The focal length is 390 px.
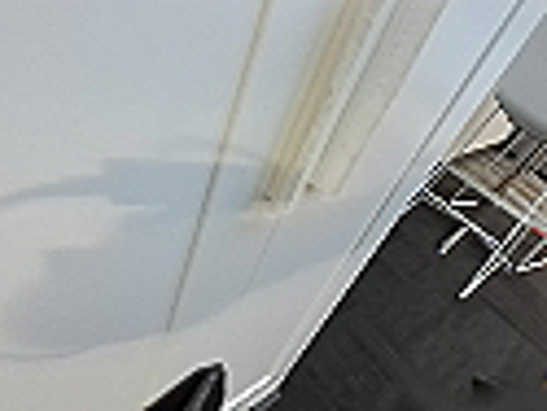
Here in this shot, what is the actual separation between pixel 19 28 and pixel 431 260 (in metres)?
2.072

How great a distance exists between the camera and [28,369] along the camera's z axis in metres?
0.311

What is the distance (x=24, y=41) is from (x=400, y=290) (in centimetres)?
176.0

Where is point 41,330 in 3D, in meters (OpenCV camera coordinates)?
(-0.176, 0.095, 0.293)

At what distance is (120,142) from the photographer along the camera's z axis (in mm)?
239

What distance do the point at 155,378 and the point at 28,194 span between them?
363 millimetres

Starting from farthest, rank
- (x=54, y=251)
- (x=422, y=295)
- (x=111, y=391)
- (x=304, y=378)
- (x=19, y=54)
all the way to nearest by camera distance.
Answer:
(x=422, y=295)
(x=304, y=378)
(x=111, y=391)
(x=54, y=251)
(x=19, y=54)

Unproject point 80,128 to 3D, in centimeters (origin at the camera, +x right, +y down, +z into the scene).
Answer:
(-10.7, -4.2, 21.7)

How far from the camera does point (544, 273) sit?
224.8 centimetres

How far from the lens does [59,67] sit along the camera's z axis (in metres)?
0.191

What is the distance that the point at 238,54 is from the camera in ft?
0.820

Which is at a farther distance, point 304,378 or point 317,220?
point 304,378

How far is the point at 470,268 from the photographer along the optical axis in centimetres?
204.4

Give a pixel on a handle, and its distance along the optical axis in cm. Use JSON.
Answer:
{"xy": [312, 111], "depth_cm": 31.1}

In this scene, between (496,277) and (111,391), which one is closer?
(111,391)

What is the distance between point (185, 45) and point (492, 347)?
1.839 metres

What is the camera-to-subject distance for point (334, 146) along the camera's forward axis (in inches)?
14.68

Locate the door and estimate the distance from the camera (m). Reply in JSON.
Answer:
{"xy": [72, 163], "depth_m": 0.227}

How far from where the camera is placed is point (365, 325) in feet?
4.942
